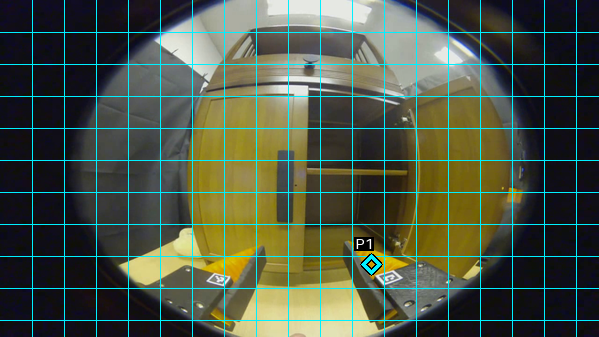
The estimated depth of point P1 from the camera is 7.7 cm.
